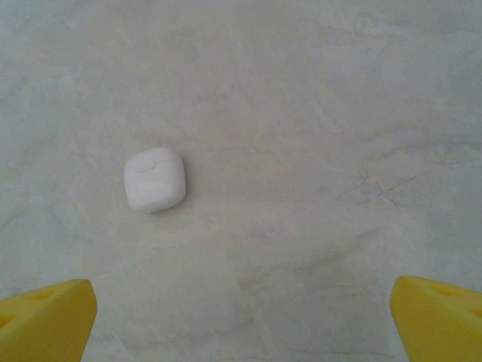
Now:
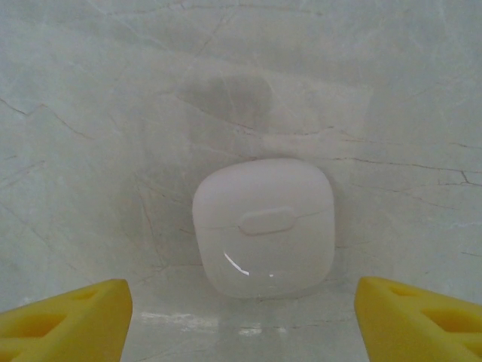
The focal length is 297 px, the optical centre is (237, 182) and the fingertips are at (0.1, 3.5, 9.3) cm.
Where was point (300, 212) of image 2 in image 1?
[157, 160]
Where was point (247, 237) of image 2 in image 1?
[137, 173]
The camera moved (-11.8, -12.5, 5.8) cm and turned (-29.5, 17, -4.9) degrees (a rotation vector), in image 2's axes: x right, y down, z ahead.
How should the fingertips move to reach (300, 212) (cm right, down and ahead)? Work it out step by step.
Same point in image 1: (157, 160)
Lens distortion: small
Without the rotation = (157, 160) rotated by (29.5, -17, 4.9) degrees = (27, -53)
Parallax in x = 27 - 300 = -273 px
Pixels from centre = 27 - 237 = -210 px
Depth = (focal length · move right - pixels from centre · move ahead) / parallax = (297 · (-11.8) - (-210) · 5.8) / (-273) = (-3504.6 - (-1218)) / (-273) = -2286.6 / (-273) = 8.4 cm
Right of the camera = (x - centre x) · depth / focal length = (300 - 237) · 8.4 / 297 = 1.8 cm
Down from the camera = (y - centre y) · depth / focal length = (212 - 182) · 8.4 / 297 = 0.8 cm
From the fingertips = (right, down, depth) - fingertips = (1.8, 0.8, 8.4) - (0.1, 3.5, 9.3) = (1.7, -2.7, -0.9) cm
If I closed now, would that point be between the fingertips? no
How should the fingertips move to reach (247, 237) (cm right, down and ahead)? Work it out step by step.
Same point in image 1: (137, 173)
Lens distortion: small
Without the rotation = (137, 173) rotated by (29.5, -17, 4.9) degrees = (-2, -37)
Parallax in y = -37 - 237 = -274 px
Pixels from centre = -37 - 182 = -219 px
Depth = (focal length · move down - pixels from centre · move ahead) / parallax = (297 · (-12.5) - (-219) · 5.8) / (-274) = (-3712.5 - (-1270.2)) / (-274) = -2442.3 / (-274) = 8.9 cm
Right of the camera = (x - centre x) · depth / focal length = (247 - 237) · 8.9 / 297 = 0.3 cm
Down from the camera = (y - centre y) · depth / focal length = (237 - 182) · 8.9 / 297 = 1.6 cm
From the fingertips = (right, down, depth) - fingertips = (0.3, 1.6, 8.9) - (0.1, 3.5, 9.3) = (0.2, -1.9, -0.4) cm
If I closed now, would that point be between the fingertips? no
